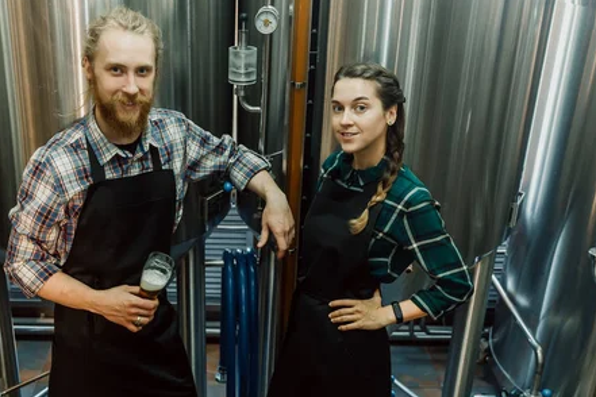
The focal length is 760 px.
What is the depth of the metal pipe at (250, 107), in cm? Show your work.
Opposite edges: (237, 91), (262, 113)
Actual size ≈ 9.4 cm
Size in the image = sqrt((262 - 237)^2 + (113 - 91)^2) = 33 px
Distance = focal length * actual size / size in the image = 760 * 9.4 / 33 = 216.5 cm
